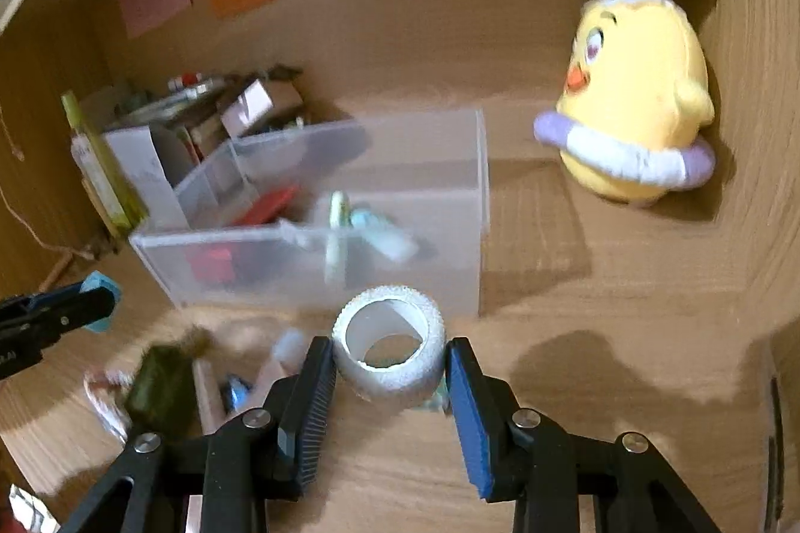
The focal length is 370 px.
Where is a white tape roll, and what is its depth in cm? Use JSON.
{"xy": [392, 310], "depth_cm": 13.1}
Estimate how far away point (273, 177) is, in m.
0.37
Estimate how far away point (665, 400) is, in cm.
14.6
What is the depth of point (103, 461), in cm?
17.4
